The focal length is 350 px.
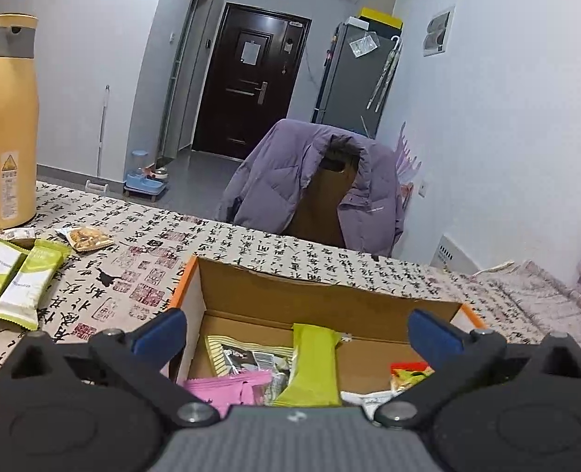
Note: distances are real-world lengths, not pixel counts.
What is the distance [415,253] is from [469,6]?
5.008 feet

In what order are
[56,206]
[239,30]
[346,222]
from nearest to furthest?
[56,206]
[346,222]
[239,30]

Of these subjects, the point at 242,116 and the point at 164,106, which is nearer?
the point at 164,106

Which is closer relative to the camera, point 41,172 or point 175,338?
point 175,338

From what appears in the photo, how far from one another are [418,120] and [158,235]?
2.062 m

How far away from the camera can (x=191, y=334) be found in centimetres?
30.5

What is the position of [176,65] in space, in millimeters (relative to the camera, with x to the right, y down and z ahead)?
(-1195, -1756, 3164)

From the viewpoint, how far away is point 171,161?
3.794 meters

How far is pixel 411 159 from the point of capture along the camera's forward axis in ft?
6.985

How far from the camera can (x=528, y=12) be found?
1.001 meters

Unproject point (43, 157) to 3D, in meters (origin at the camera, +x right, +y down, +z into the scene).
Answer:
(-2.131, -0.657, 2.383)

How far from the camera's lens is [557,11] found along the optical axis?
2.698ft

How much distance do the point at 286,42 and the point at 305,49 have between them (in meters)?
0.277

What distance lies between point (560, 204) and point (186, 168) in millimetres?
3557

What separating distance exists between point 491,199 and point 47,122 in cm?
314.6

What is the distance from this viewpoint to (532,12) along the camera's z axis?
3.196 ft

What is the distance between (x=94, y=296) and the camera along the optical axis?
34.2cm

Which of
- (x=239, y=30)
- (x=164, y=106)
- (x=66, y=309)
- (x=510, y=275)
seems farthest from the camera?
(x=239, y=30)

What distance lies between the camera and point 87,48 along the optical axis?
6.890 feet

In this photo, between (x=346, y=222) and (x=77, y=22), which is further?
(x=77, y=22)

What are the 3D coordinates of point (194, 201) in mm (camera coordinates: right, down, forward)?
(-804, -288, 2845)

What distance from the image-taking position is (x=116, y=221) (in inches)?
20.66

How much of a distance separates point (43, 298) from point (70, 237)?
0.131 meters
